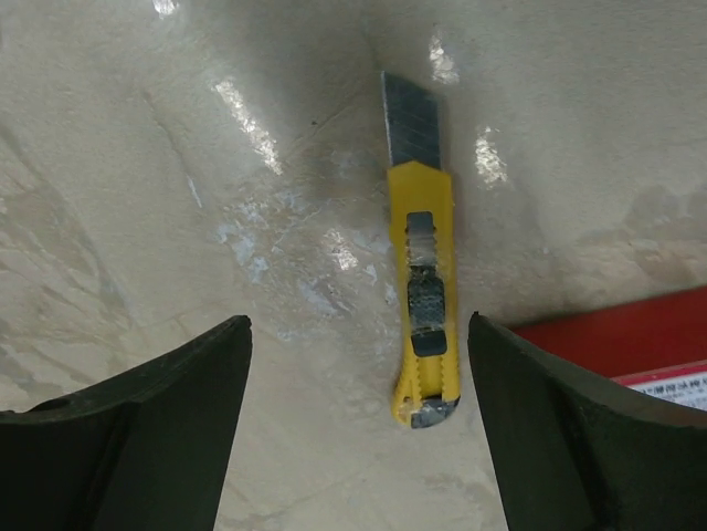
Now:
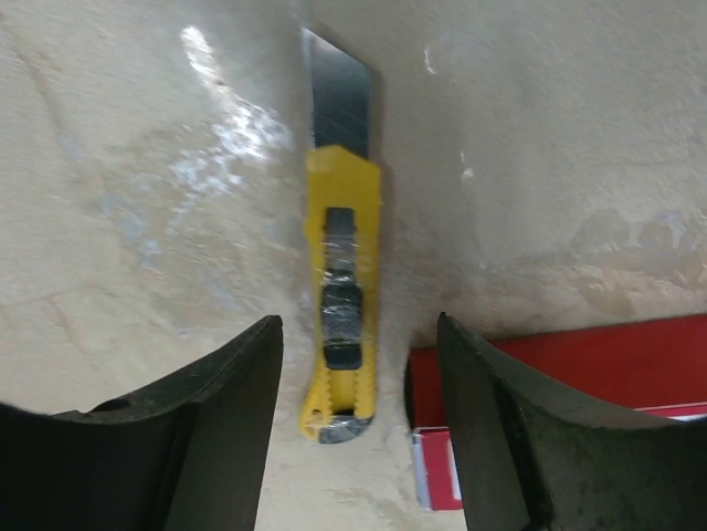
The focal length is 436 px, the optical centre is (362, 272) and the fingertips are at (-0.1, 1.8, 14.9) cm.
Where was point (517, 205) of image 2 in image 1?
[571, 193]
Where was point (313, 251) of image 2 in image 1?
[398, 252]
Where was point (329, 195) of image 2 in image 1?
[409, 202]
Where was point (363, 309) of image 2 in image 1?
[445, 298]
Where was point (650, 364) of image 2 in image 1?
out of view
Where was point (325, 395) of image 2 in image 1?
[415, 381]
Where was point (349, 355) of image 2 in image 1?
[435, 342]
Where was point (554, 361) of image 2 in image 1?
[621, 329]
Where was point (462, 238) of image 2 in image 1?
[525, 227]
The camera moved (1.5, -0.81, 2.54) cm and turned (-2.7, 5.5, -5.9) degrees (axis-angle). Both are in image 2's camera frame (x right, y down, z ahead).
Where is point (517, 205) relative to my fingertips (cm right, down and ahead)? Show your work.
In image 1: (571, 193)
Lens distortion: small, but there's too little parallax to triangulate reliably
Depth ~ 14.2 cm
Right of the camera = (x - centre x) * depth / focal length = (517 - 362) * 14.2 / 436 = 5.0 cm
Down from the camera = (y - centre y) * depth / focal length = (205 - 272) * 14.2 / 436 = -2.2 cm
Offset = (right, down, depth) - fingertips = (5.0, -2.2, 14.2) - (-0.1, 1.8, 14.9) = (5.1, -4.0, -0.7) cm
Would closing now pinch that exact spot? no
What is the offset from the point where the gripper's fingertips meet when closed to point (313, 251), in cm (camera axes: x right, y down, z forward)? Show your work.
In image 1: (398, 252)
Lens distortion: small
Without the rotation = (398, 252) rotated by (2.7, -5.5, 5.9) degrees = (359, 233)
Disparity in x = 359 - 313 = 46 px
Pixels from centre = 359 - 362 = -3 px
Depth = (focal length * move right - pixels from centre * move ahead) / disparity = (436 * 1.5 - (-3) * 2.54) / 46 = (654 - (-7.62)) / 46 = 661.62 / 46 = 14.4 cm
Right of the camera = (x - centre x) * depth / focal length = (313 - 362) * 14.4 / 436 = -1.6 cm
Down from the camera = (y - centre y) * depth / focal length = (251 - 272) * 14.4 / 436 = -0.7 cm
Offset = (right, down, depth) - fingertips = (-1.6, -0.7, 14.4) - (-0.1, 1.8, 14.9) = (-1.5, -2.5, -0.5) cm
Would closing now pinch that exact spot? no
